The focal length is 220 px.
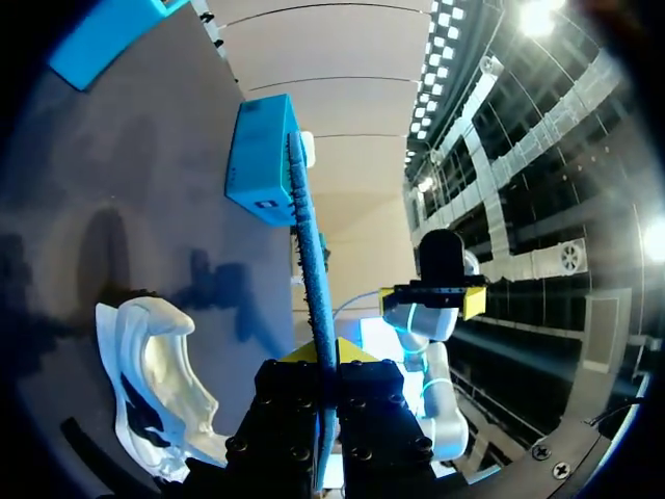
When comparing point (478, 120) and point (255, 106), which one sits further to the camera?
point (478, 120)

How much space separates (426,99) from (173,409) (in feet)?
25.217

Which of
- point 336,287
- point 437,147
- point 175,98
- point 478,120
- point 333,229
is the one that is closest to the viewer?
point 175,98

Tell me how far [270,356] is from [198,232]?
531 millimetres

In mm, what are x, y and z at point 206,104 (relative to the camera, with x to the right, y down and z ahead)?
(-261, -314, 325)

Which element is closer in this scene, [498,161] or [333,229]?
[333,229]

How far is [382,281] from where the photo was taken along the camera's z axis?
245.2 centimetres

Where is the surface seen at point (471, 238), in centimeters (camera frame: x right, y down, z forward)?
(399.7, -45.6, 533.2)

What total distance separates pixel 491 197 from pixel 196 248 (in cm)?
599.3

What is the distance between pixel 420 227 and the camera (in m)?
6.966

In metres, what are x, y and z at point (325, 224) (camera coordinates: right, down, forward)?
(-0.062, -0.381, 2.726)

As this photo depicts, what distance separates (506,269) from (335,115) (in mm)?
4787

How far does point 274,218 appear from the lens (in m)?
0.701

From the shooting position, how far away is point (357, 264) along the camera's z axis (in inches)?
99.87

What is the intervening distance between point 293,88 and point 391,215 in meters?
1.905

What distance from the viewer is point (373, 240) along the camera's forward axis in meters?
2.620

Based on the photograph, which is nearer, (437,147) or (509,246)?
(509,246)

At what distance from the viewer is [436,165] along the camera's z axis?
660.1 cm

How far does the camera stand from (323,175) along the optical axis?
274.5 centimetres

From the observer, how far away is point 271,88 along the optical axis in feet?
5.459

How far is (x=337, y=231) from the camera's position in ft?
8.813

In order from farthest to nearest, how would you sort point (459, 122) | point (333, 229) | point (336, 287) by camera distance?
point (459, 122)
point (333, 229)
point (336, 287)

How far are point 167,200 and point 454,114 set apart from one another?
8020 mm
